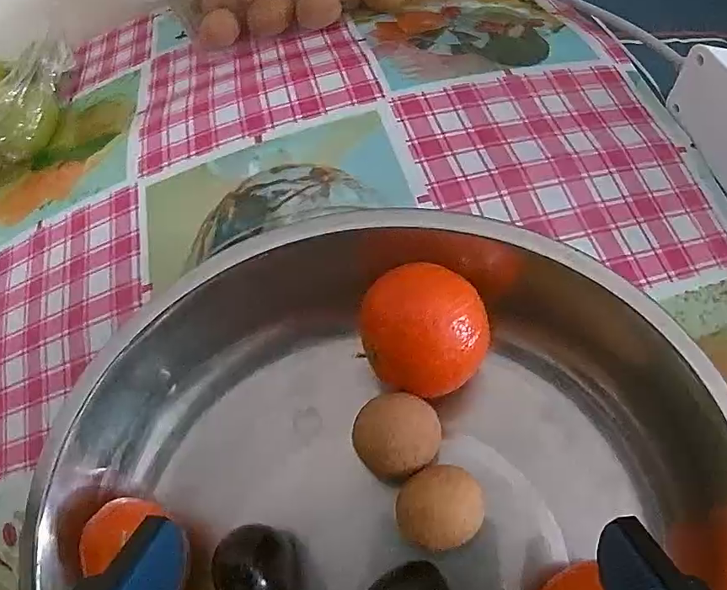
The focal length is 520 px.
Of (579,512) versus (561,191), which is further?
(561,191)

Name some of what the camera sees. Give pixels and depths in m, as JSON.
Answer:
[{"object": "biggest", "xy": [424, 327], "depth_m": 0.141}, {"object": "steel bowl", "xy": [563, 257], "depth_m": 0.149}]

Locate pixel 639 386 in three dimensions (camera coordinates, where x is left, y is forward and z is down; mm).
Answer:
(-86, 142, 26)

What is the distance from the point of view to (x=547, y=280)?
153 millimetres

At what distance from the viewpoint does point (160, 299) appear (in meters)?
0.161

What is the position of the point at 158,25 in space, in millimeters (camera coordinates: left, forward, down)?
(147, 317, -199)

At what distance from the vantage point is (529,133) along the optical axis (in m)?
0.216

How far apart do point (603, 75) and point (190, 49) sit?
0.243 metres

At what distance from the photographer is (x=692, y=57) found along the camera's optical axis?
0.616 ft

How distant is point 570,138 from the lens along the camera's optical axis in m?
0.212

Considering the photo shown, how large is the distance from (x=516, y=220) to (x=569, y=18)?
162mm

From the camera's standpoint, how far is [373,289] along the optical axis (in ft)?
0.503

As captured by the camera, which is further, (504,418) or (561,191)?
(561,191)

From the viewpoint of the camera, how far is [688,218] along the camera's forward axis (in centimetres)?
18.9

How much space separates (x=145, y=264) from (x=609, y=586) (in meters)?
0.204

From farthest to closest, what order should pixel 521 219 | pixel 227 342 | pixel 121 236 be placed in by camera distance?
1. pixel 121 236
2. pixel 521 219
3. pixel 227 342

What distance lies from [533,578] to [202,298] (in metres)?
0.138

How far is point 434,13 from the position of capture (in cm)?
27.1
